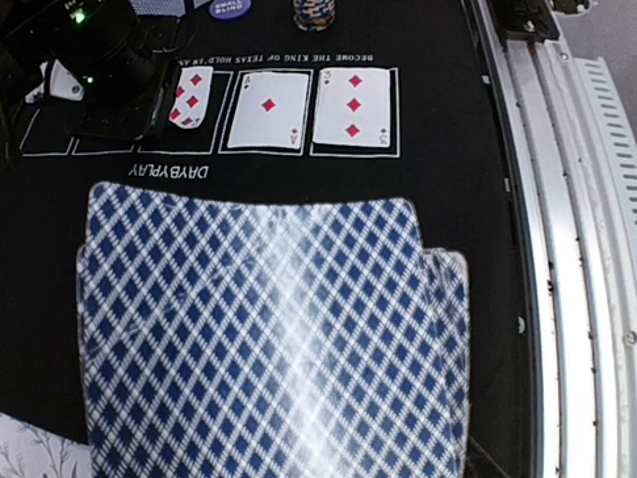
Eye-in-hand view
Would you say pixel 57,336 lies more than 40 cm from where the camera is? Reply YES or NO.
NO
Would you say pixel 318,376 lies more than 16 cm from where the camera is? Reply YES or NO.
NO
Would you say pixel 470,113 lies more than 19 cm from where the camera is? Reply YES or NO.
YES
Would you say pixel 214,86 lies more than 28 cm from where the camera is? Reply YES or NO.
YES
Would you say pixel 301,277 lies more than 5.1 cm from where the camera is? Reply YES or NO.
YES
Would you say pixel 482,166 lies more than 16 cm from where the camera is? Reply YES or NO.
YES
